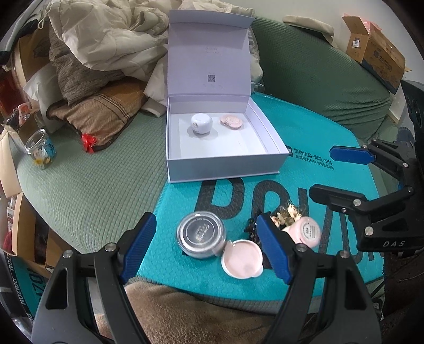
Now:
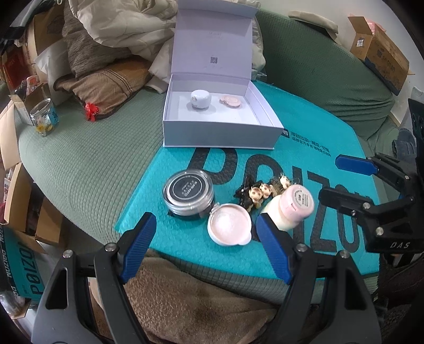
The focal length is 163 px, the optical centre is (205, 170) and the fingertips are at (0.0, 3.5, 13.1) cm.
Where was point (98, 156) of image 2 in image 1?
[103, 194]
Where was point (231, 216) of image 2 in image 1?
[244, 252]
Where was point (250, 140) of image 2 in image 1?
[256, 167]
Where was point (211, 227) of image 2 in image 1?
[225, 264]
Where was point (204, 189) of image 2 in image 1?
[217, 233]
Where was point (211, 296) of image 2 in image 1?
[228, 320]
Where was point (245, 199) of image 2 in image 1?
[255, 233]
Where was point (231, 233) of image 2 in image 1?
[245, 267]
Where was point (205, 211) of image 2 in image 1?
[219, 251]
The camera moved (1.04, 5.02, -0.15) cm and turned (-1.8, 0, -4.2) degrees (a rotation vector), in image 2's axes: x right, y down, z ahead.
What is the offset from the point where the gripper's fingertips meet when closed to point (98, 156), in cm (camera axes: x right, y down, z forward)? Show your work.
Match in image 1: (103, 194)
Lens distortion: too large to triangulate
Depth: about 26.3 cm
Right of the camera: about -20.5 cm
Down from the camera: about -2.7 cm
From the fingertips = (right, down, depth) - fingertips = (-20.5, -2.7, 26.3) - (0.0, 3.5, 13.1) = (-20.5, -6.2, 13.2) cm
Would closing now pinch that exact spot? no
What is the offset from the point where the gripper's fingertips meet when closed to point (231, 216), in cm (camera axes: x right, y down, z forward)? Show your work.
Match in image 1: (244, 252)
Lens distortion: too large to triangulate
Depth: about 20.7 cm
Right of the camera: about 3.5 cm
Down from the camera: about 6.0 cm
From the fingertips = (right, down, depth) - fingertips = (3.5, 6.0, 20.7) - (0.0, 3.5, 13.1) = (3.5, 2.5, 7.6) cm
Would closing now pinch that exact spot? no
